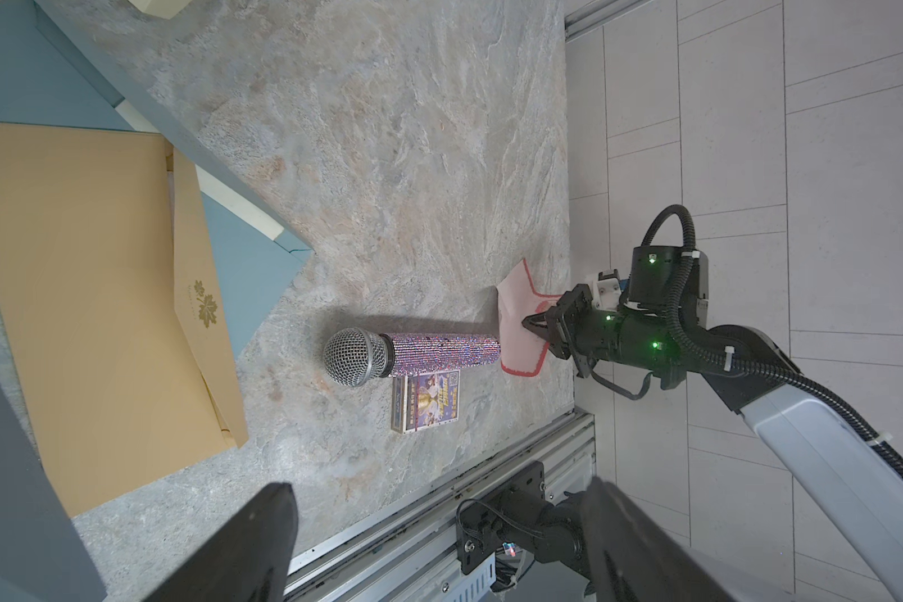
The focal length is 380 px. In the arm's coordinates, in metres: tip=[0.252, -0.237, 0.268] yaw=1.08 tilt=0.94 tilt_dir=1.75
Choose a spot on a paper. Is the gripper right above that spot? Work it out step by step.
Paper: at (69, 190)
Spot straight below the gripper: (182, 375)
Error right in the image: about -0.062 m
Error up in the image: about 0.111 m
Image right, in the arm's axes = (cos(yaw), sin(yaw)) = (cos(1.08), sin(1.08)) = (0.471, 0.882)
Image up, in the arm's axes = (-sin(yaw), cos(yaw)) = (-0.882, 0.471)
Move = error right * image right + error up * image up = -0.062 * (0.471, 0.882) + 0.111 * (-0.882, 0.471) = (-0.127, -0.002) m
Goal = tip + move = (0.252, -0.237) + (-0.127, -0.002) = (0.125, -0.239) m
Distance to move = sqrt((-0.127)^2 + (-0.002)^2) = 0.127 m
Lined up (within 0.02 m)? 0.127 >= 0.02, so no
